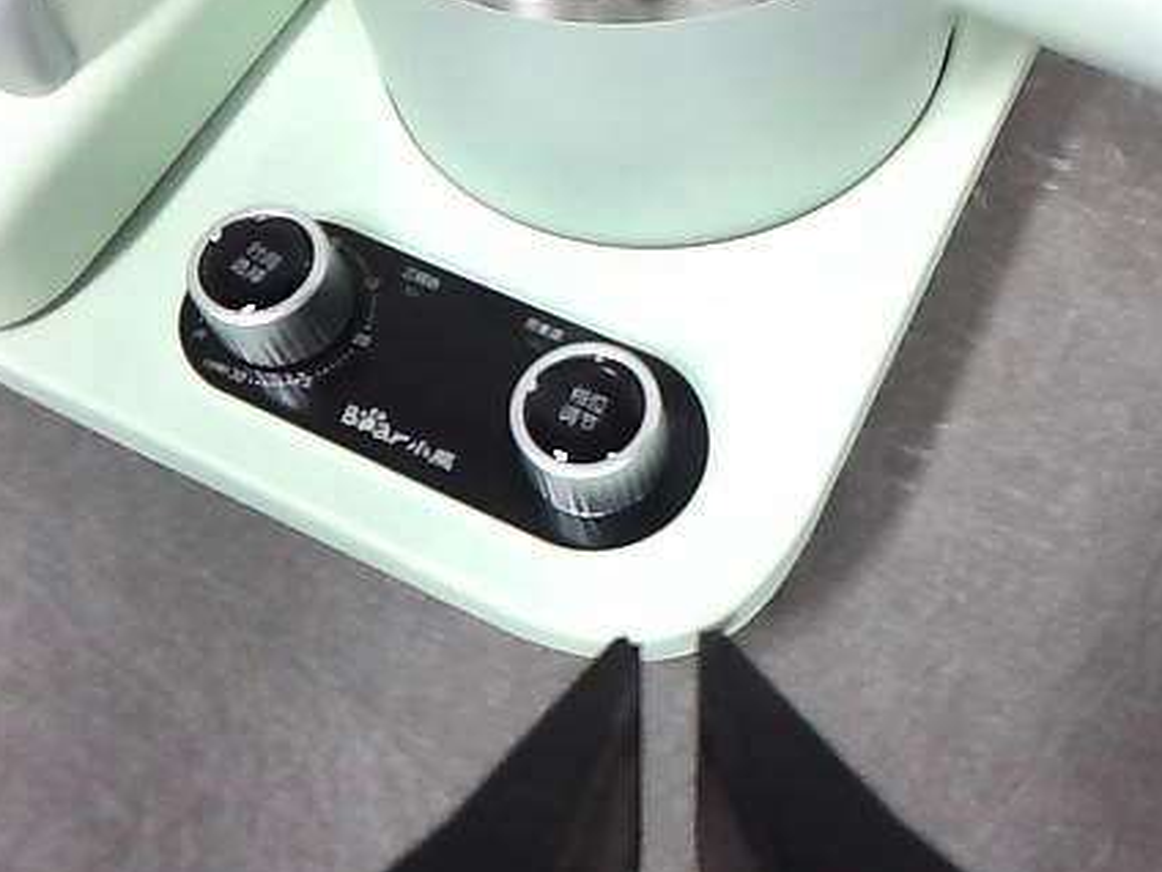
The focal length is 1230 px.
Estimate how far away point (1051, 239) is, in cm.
36.2
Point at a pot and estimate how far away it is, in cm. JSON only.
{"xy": [661, 97], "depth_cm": 25.3}
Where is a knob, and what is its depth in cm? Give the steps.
Pixel: (272, 286)
Edge pixels: (225, 221), (322, 350)
Span in pixels = √((322 - 225)² + (350 - 221)²) = 161 px
Real span ≈ 3.7 cm
Distance = focal length × real span / span in pixels = 1230 × 3.7 / 161 = 28.3 cm
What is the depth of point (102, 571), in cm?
33.3
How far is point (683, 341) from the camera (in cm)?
29.2
